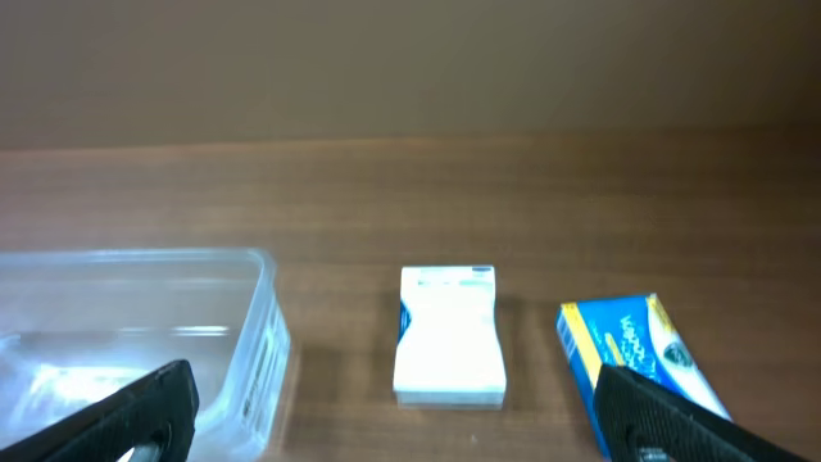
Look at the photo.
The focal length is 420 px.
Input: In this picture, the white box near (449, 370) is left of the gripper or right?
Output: right
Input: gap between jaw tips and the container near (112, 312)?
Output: approx. 381 mm
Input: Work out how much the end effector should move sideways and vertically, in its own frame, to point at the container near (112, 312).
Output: 264 mm to the left; 149 mm down
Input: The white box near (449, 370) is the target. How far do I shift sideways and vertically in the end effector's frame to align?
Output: 30 mm to the right; 144 mm down
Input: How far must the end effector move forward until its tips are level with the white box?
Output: approx. 157 mm
